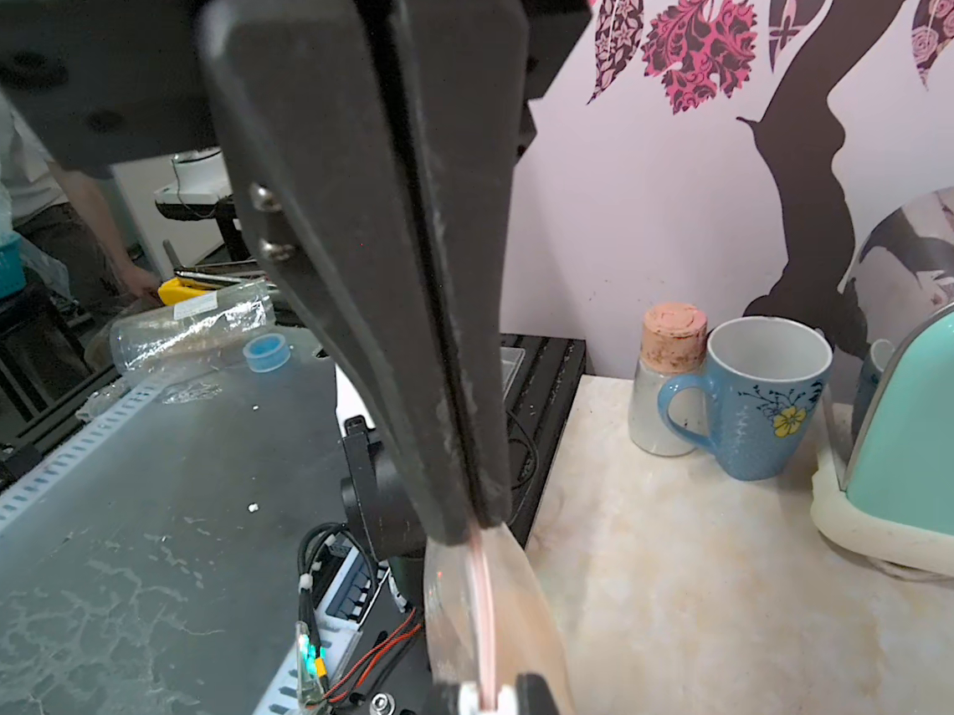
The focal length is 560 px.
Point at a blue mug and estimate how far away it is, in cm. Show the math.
Location: (763, 378)
Endpoints: (708, 352), (805, 428)
Size in the image = sqrt((805 - 708)**2 + (428 - 352)**2) = 123 px
True size ~ 8.4 cm
Distance from the camera = focal length * true size / size in the image = 560 * 8.4 / 123 = 38.2 cm
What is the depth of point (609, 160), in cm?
52.2
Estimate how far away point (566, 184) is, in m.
0.549
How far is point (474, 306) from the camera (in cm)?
9.0
